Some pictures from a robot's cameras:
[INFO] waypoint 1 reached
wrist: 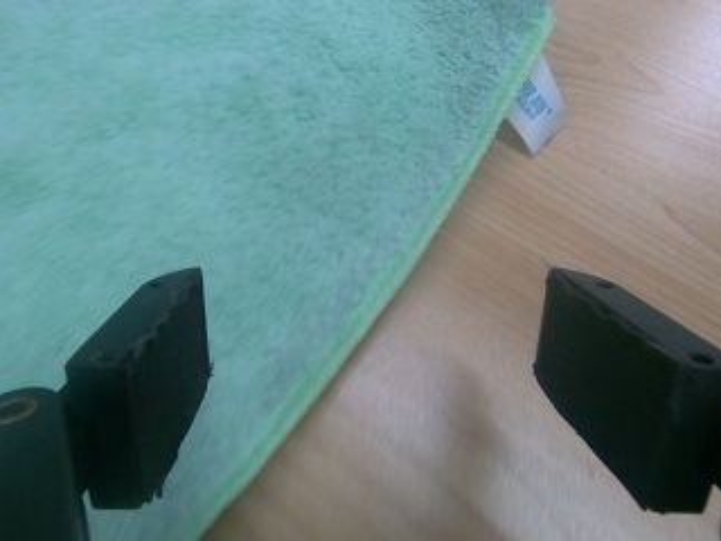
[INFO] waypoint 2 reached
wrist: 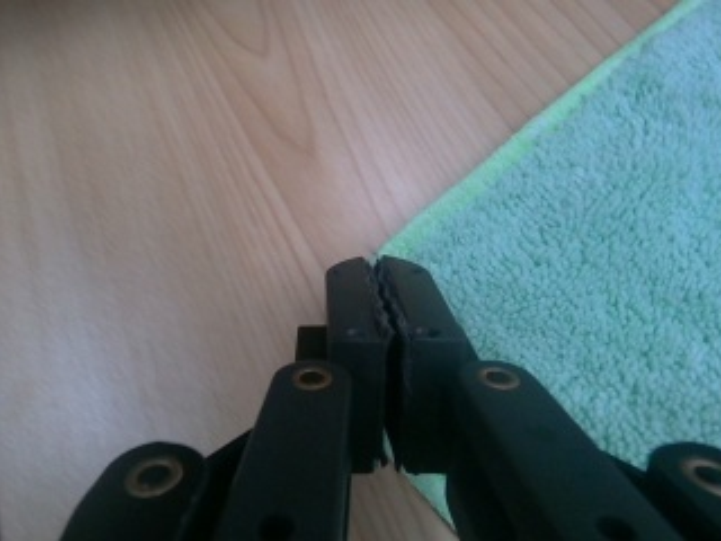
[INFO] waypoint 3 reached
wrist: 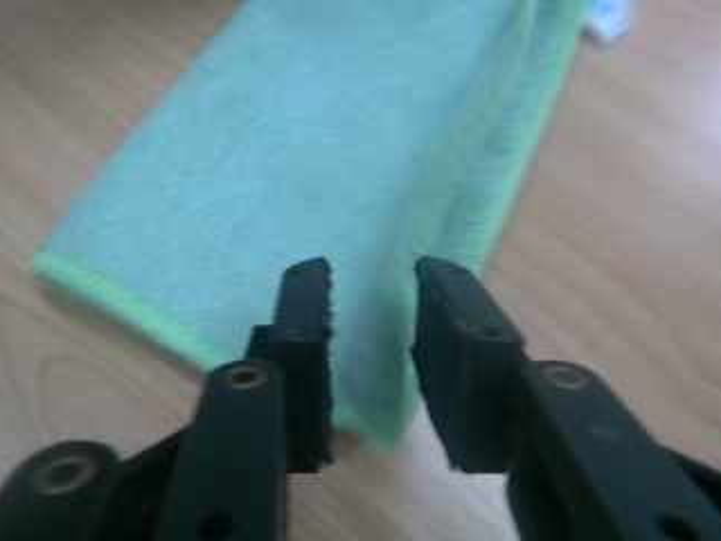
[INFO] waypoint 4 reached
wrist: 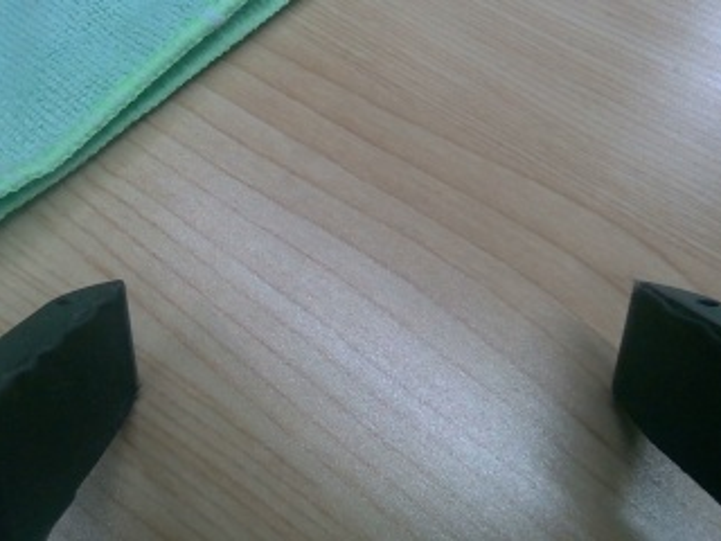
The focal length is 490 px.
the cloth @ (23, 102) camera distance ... 11.9 centimeters
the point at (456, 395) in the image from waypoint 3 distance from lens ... 7.9 centimeters
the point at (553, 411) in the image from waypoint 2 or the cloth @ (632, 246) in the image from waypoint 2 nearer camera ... the point at (553, 411) in the image from waypoint 2
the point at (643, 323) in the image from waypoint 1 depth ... 7.7 centimeters
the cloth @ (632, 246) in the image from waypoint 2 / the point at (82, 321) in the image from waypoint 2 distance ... 14.0 centimeters
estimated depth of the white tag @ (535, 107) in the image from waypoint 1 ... 17.1 centimeters
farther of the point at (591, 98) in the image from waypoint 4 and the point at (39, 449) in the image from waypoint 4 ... the point at (591, 98) in the image from waypoint 4
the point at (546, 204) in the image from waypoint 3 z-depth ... 17.1 centimeters
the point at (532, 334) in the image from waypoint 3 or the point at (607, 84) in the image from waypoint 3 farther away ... the point at (607, 84) in the image from waypoint 3
